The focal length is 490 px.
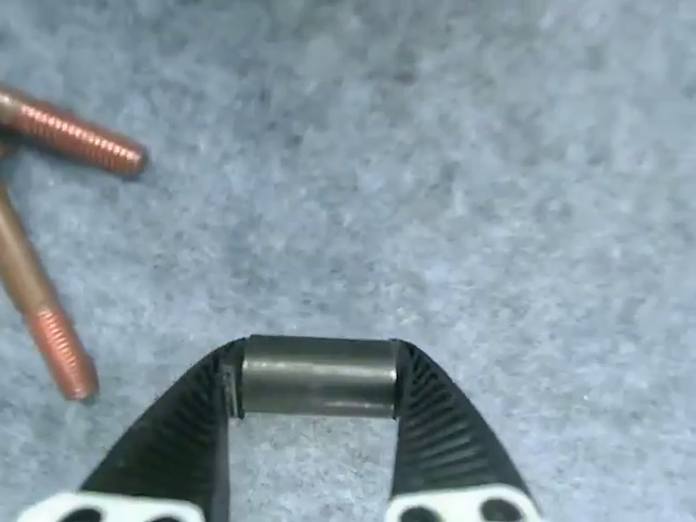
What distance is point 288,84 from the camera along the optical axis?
117mm

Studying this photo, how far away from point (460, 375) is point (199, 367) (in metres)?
0.074

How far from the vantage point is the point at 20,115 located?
10.7cm

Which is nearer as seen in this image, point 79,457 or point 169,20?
point 169,20

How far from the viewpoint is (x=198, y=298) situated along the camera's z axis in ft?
0.426

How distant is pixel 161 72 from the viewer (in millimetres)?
115

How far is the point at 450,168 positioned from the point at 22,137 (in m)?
0.103

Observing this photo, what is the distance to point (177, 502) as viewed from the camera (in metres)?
0.074

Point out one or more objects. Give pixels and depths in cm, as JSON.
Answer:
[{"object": "dark sleeve", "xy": [318, 376], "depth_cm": 10.7}]

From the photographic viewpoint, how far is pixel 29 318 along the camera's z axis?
0.398 feet

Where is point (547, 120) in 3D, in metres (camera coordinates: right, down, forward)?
(0.051, -0.032, 0.123)

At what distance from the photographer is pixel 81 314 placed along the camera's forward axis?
12.9 centimetres

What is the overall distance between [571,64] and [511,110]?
17 millimetres

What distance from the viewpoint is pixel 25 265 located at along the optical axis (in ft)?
0.386

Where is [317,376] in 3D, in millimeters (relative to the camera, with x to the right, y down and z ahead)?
(-5, 27, 107)

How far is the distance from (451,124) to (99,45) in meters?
0.084

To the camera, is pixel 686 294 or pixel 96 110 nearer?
pixel 96 110

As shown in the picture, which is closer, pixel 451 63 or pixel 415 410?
pixel 415 410
